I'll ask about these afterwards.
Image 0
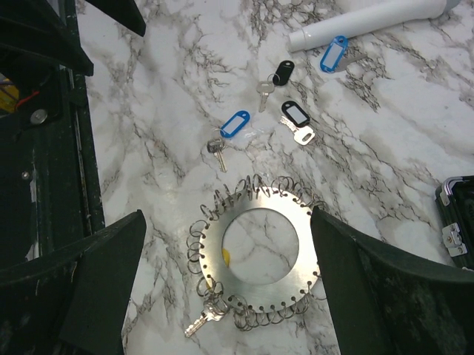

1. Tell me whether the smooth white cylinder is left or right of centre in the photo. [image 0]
right
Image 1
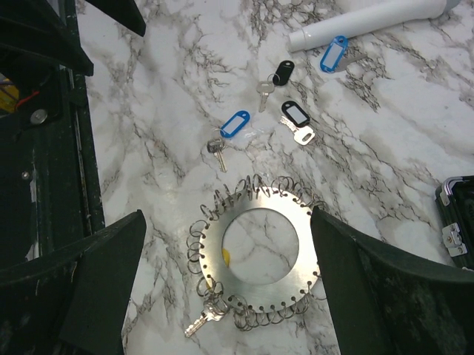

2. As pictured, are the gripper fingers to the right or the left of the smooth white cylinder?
left
